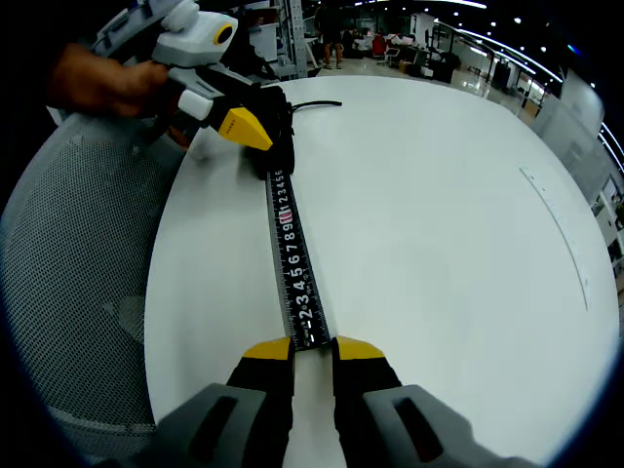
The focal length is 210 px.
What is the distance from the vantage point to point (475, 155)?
9.03 inches

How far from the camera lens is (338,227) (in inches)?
6.77

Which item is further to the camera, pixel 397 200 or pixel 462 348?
pixel 397 200

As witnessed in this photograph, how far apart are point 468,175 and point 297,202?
0.731 feet

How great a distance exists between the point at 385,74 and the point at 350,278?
4.123 m

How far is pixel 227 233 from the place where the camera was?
0.176 m

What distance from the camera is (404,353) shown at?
11.7 cm

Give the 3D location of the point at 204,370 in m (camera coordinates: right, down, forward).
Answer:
(-0.083, 0.096, 0.115)

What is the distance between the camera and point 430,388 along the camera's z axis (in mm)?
100

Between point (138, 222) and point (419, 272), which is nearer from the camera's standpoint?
point (419, 272)

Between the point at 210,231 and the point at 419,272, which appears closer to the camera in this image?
the point at 419,272

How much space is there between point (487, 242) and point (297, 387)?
0.213 metres

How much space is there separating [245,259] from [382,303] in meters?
0.112

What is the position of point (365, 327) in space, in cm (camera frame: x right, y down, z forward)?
(3.4, 5.9, 12.9)

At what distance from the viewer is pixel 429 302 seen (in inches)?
5.25

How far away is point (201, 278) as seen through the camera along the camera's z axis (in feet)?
0.506

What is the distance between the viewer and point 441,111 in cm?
31.1

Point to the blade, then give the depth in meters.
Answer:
(292, 264), 0.141 meters
